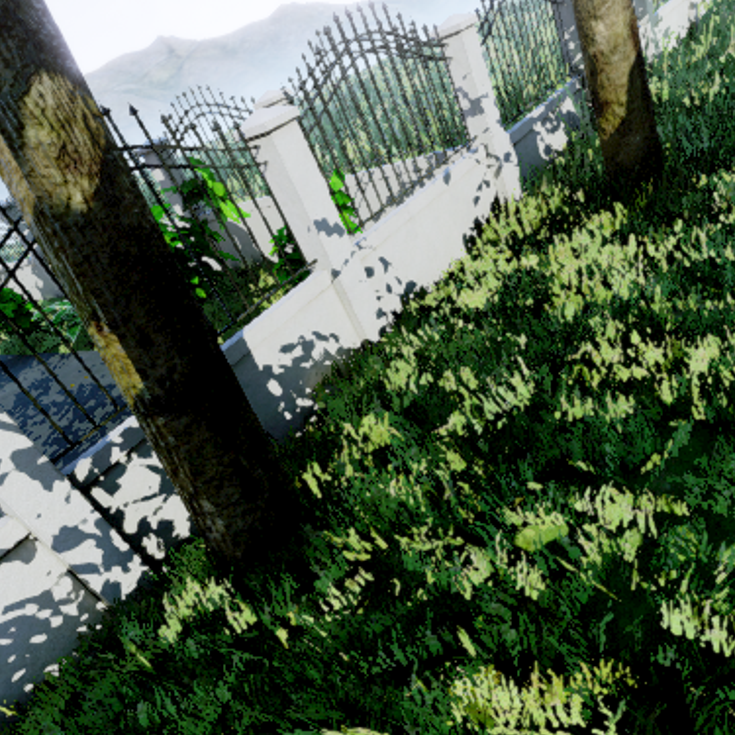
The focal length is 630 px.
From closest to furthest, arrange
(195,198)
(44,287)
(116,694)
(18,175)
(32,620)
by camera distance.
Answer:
(18,175), (116,694), (32,620), (195,198), (44,287)

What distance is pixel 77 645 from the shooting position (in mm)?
4474

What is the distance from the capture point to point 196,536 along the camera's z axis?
16.9 feet

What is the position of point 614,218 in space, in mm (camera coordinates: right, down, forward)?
(2574, -1523, 6420)

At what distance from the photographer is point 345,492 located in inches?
172

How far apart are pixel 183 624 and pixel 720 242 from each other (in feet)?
16.5

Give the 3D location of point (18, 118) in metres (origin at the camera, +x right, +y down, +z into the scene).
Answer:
(-1.53, -1.08, 3.24)

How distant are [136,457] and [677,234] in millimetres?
4737

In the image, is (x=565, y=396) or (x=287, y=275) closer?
(x=565, y=396)

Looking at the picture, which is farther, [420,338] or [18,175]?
[420,338]

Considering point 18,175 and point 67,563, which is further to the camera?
point 67,563

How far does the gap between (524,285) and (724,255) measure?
1.74 m

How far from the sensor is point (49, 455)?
8.71 meters

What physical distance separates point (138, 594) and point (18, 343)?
12.1 metres

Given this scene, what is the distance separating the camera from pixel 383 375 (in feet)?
18.9

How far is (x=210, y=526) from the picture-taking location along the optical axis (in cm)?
405

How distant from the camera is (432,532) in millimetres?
3709

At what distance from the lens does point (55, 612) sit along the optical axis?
4.40m

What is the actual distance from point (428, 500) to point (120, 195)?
2292 mm

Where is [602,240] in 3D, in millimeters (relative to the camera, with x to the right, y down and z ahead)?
(2548, -1352, 6660)

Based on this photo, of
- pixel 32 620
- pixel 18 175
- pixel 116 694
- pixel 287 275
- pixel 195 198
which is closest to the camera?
pixel 18 175

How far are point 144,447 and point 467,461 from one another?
245 cm

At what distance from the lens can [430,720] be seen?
2.59 metres
